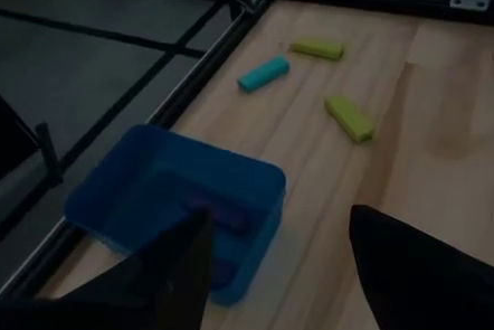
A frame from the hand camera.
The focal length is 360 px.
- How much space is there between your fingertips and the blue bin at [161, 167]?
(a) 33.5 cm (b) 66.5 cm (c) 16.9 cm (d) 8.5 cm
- a
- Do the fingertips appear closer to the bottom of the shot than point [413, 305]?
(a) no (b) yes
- a
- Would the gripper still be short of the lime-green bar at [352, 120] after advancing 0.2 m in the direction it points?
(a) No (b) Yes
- b
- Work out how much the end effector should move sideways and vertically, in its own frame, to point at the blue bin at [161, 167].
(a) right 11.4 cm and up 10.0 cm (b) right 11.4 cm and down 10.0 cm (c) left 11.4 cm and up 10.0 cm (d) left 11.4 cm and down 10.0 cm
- d
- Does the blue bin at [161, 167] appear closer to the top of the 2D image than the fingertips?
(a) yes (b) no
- a
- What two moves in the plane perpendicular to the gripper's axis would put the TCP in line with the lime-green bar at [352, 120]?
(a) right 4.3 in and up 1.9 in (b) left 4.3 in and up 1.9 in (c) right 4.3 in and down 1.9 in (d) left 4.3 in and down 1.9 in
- c
